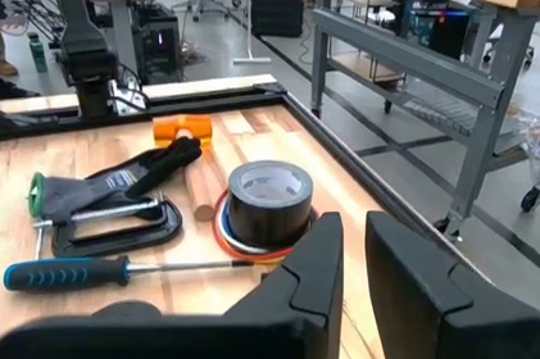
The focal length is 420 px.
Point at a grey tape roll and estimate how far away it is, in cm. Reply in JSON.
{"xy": [270, 183], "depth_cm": 53.6}
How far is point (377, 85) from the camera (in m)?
2.053
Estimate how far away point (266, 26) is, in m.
4.233
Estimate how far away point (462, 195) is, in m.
1.616
